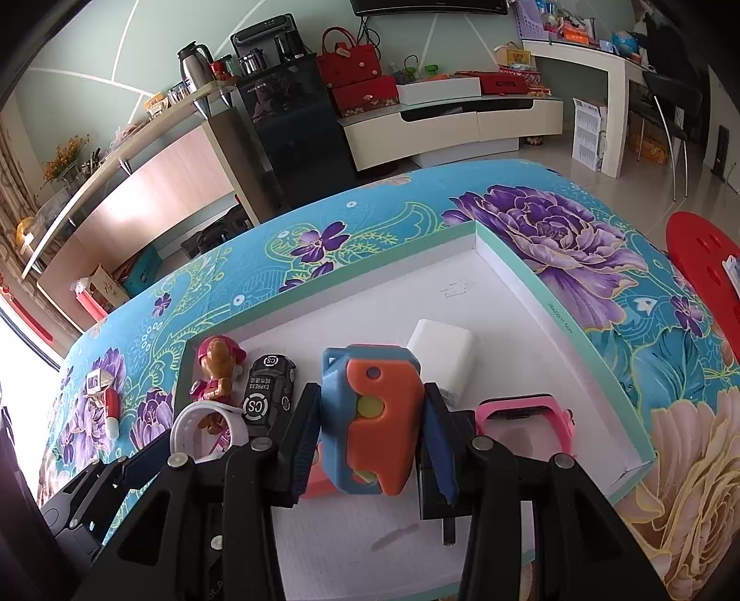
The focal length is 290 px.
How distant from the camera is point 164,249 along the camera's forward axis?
1419 millimetres

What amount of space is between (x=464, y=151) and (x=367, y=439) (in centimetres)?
150.3

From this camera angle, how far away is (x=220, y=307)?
0.283 meters

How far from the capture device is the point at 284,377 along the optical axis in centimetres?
18.7

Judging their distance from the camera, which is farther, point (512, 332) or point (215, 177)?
point (215, 177)

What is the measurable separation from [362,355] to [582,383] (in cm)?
14.9

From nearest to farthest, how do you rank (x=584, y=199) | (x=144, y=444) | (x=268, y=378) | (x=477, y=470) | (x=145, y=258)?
(x=477, y=470) → (x=268, y=378) → (x=144, y=444) → (x=584, y=199) → (x=145, y=258)

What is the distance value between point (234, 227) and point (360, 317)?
1036 mm

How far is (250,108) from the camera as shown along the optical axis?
0.798m

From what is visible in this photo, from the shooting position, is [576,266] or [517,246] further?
[517,246]

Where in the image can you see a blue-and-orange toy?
(370,416)

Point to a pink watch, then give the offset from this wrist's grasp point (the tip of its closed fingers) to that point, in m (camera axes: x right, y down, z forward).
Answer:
(527, 416), offset (0.092, 0.022, 0.011)

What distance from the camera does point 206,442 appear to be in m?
0.187

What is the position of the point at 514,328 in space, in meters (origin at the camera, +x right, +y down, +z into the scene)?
(0.104, 0.007, 0.183)

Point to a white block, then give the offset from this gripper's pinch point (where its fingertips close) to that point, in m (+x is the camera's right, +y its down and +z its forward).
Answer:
(441,352), offset (0.041, -0.017, 0.030)

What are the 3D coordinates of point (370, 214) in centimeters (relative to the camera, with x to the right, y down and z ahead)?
(0.2, -11.7, 30.7)

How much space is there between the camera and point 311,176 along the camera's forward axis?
109.3 cm

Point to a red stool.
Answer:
[703, 259]

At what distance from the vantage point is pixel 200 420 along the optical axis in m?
0.163

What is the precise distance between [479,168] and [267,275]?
0.305 metres

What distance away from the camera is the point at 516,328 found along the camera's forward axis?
18.3cm
